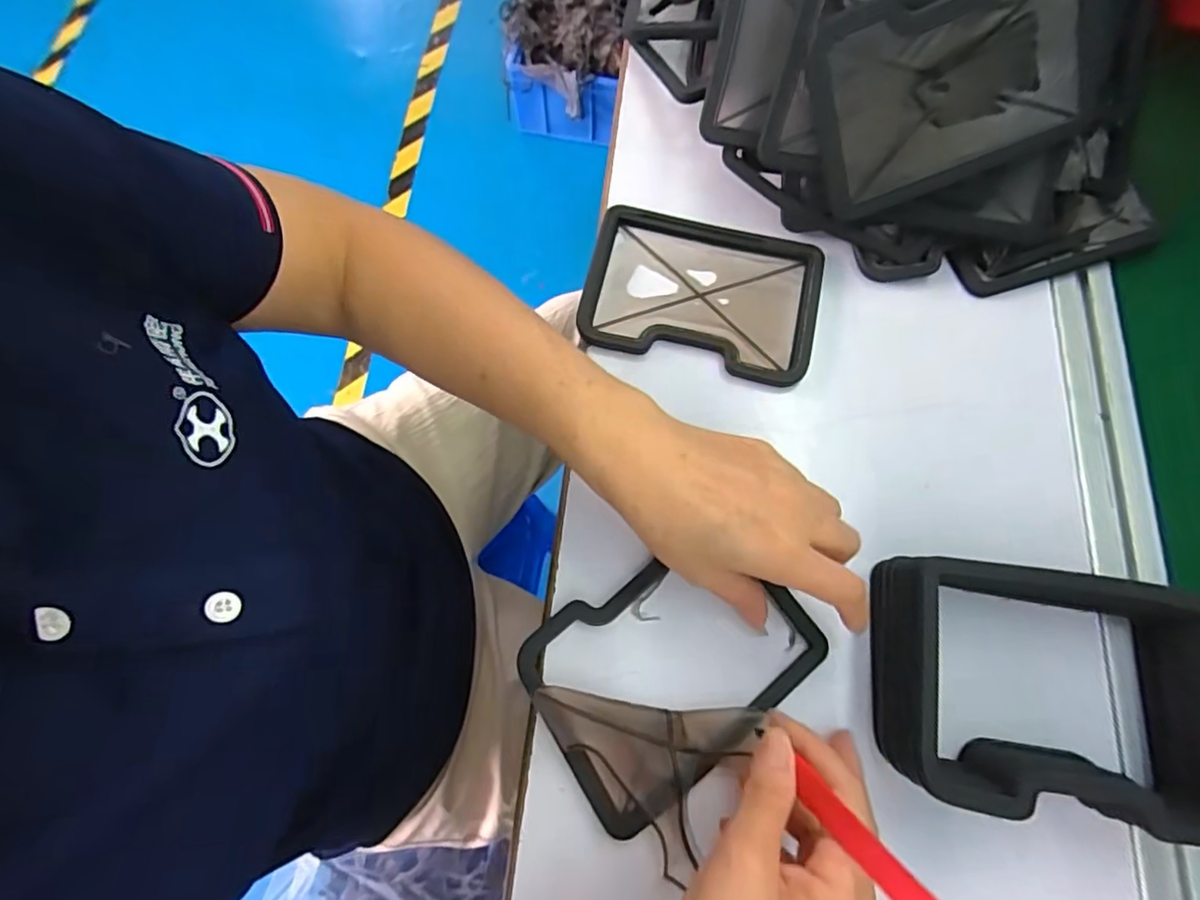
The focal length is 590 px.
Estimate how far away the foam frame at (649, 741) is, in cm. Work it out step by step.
Edges: (577, 783), (794, 597)
Real size ≈ 14.9 cm
Apparent size = √((794 - 577)² + (783 - 597)²) = 286 px
Distance from the camera = focal length · real size / apparent size = 590 · 14.9 / 286 = 30.7 cm
